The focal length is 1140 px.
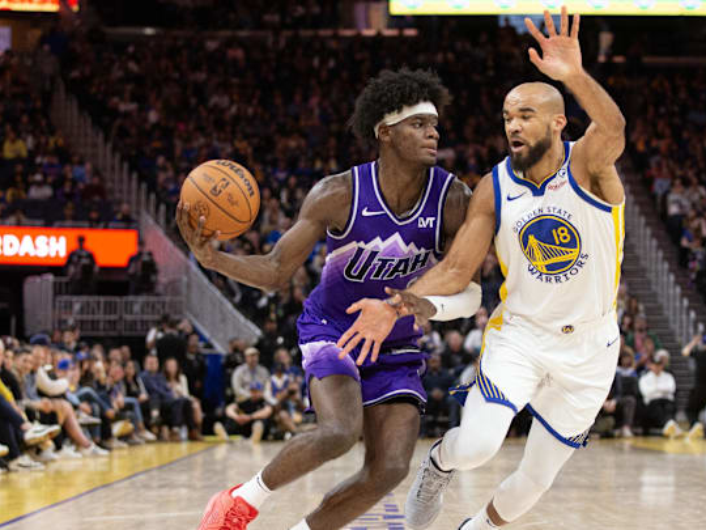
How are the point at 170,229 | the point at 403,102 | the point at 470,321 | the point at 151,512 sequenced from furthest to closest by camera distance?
1. the point at 170,229
2. the point at 470,321
3. the point at 151,512
4. the point at 403,102

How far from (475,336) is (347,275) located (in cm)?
1172

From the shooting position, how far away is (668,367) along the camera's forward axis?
19242 millimetres

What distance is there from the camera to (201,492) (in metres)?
9.50

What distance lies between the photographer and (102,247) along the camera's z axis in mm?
20156

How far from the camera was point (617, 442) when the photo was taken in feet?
53.2

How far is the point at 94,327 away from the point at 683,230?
11833mm

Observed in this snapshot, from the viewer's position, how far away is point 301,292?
61.2 ft

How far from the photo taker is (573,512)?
8.22 meters

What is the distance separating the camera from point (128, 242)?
2040cm

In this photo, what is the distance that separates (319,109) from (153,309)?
8711 mm

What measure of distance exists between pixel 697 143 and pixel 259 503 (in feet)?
75.7

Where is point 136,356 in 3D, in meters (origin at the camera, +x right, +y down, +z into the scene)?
(-3.75, 1.59, 19.76)

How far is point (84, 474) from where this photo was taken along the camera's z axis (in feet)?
37.3

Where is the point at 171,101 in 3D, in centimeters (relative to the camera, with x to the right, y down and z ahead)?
(-416, -375, 2614)

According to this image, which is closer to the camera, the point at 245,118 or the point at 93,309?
the point at 93,309

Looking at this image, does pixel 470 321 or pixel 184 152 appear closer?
pixel 470 321

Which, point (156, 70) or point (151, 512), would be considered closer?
point (151, 512)

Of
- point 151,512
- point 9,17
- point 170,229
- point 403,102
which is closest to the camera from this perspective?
point 403,102

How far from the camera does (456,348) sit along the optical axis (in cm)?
1720

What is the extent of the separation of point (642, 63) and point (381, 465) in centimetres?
2590

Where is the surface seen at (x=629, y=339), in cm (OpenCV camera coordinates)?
(457, 123, 1873)

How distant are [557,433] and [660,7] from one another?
70.0 ft
